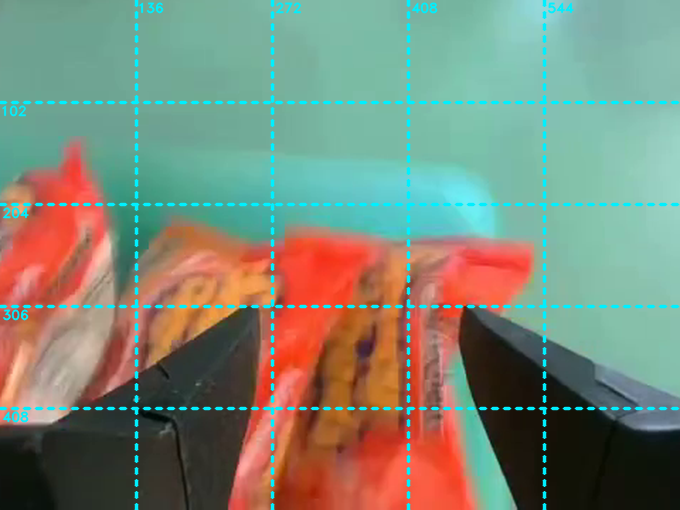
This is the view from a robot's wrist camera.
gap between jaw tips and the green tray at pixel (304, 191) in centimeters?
Roughly 11.0cm.
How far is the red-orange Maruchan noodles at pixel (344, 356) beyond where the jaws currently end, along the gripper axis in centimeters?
Roughly 5.2cm.
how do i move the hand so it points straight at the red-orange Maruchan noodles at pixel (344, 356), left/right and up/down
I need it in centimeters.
Left: 0.5cm, then down: 3.9cm.
